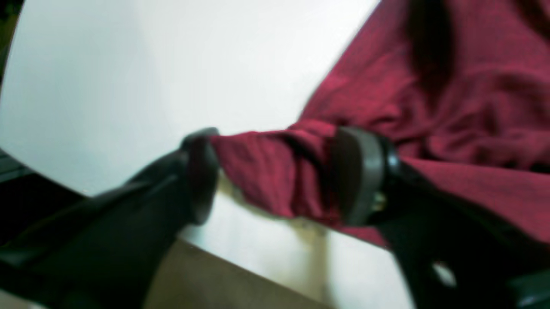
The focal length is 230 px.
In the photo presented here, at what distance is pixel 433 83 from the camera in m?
0.12

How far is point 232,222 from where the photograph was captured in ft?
0.49

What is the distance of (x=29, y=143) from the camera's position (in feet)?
0.53

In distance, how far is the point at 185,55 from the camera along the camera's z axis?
0.449ft

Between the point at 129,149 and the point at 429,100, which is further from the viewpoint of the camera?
the point at 129,149

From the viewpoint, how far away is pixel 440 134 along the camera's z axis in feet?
0.39

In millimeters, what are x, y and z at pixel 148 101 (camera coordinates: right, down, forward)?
(-82, -34, 145)

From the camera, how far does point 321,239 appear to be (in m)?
0.14

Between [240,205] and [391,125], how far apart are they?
3.86 inches

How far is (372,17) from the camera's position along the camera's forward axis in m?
0.12

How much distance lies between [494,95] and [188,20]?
16.5 centimetres

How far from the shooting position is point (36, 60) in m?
0.15

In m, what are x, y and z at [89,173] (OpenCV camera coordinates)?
(-0.130, 0.011, 0.158)

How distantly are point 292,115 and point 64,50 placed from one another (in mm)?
152

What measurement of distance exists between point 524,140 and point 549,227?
0.05 meters

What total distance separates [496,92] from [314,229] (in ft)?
0.38

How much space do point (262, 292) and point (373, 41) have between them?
163 millimetres

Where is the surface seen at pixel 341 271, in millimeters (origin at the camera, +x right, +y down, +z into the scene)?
(38, 71, 143)

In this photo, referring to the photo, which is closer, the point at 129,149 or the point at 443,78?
the point at 443,78

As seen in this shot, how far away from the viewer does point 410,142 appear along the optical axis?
0.403 feet

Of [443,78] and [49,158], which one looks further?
[49,158]
